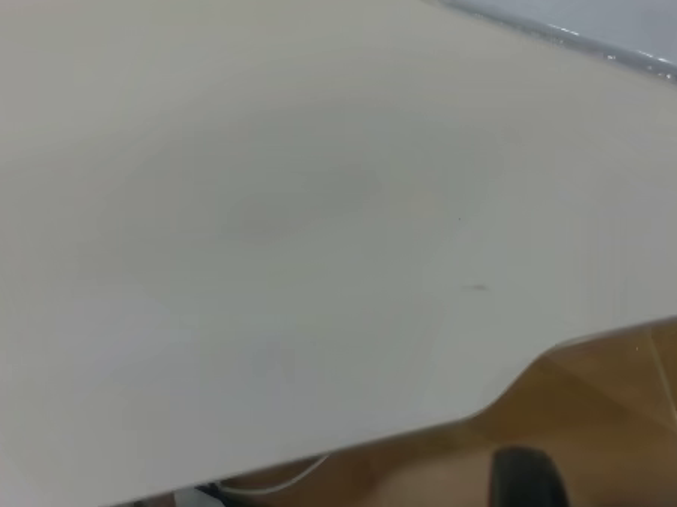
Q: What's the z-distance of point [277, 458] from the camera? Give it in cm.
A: 43.5 cm
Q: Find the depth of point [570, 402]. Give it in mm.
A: 1219 mm
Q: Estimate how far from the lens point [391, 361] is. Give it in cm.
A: 44.5 cm
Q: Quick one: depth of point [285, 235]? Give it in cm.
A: 46.3 cm
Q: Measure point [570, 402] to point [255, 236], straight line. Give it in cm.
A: 86.1 cm
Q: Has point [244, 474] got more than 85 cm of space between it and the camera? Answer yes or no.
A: no
